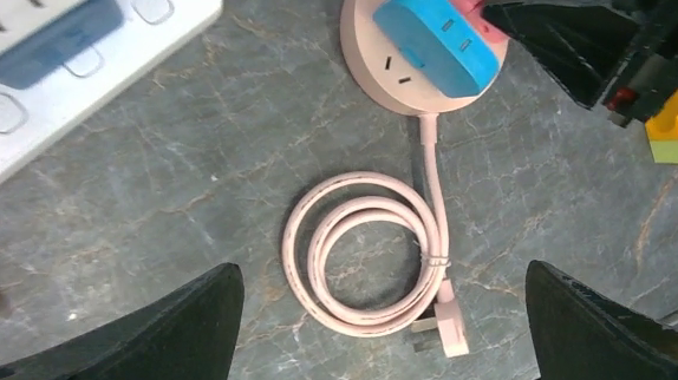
Which way should the camera pan to push the white power strip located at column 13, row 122 further from the centre of the view, right or left?
right
Suppose I mirror this picture across its horizontal axis. Would the white power strip then appear on the left or right?
left
